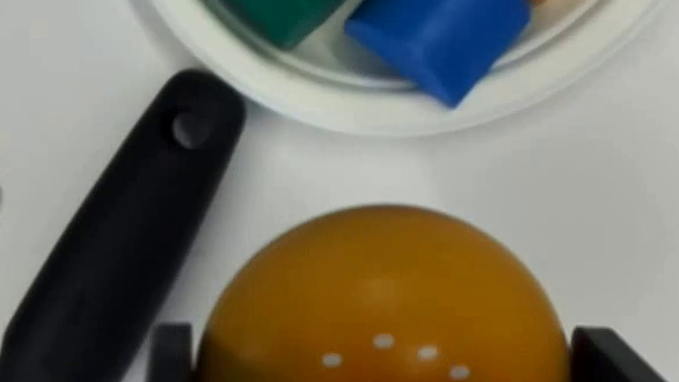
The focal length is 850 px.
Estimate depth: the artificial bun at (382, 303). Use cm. 15.3 cm
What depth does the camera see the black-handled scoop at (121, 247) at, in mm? 213 mm
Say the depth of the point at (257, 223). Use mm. 240 mm
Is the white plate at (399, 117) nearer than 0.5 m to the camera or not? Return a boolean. true
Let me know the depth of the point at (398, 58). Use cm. 21.1 cm
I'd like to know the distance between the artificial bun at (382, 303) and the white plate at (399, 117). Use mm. 80 mm
